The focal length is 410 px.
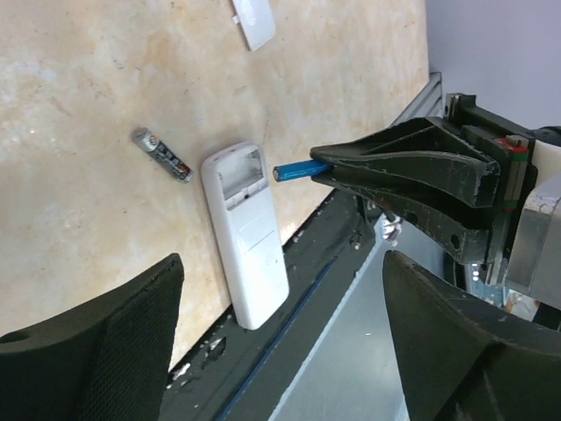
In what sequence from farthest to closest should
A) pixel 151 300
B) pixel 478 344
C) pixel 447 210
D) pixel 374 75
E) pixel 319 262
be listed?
pixel 374 75 → pixel 319 262 → pixel 447 210 → pixel 151 300 → pixel 478 344

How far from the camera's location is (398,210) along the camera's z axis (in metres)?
0.242

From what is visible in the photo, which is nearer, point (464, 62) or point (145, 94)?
point (145, 94)

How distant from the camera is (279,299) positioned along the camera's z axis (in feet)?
1.059

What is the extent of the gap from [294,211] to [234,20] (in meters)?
0.165

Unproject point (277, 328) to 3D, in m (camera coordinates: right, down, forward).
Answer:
(-0.002, 0.103, 0.356)

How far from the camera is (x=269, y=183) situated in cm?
30.0

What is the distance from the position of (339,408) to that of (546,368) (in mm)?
466

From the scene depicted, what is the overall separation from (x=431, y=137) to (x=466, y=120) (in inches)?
0.87

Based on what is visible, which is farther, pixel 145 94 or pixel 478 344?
pixel 145 94

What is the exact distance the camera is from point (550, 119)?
67.7 cm

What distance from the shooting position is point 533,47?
63.6 cm

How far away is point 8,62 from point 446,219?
0.213m

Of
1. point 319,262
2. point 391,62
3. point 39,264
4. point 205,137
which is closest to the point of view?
point 39,264

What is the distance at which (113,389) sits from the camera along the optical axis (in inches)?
3.41

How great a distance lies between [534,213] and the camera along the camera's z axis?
14.1cm

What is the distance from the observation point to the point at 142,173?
0.744 feet

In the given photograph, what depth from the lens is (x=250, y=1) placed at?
28.1cm

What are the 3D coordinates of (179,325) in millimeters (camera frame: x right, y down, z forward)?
(-64, 74, 262)

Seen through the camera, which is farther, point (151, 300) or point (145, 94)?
point (145, 94)

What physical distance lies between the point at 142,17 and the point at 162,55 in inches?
0.84

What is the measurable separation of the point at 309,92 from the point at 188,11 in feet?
0.493

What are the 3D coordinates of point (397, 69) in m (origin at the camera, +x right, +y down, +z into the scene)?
(0.161, -0.193, 0.556)
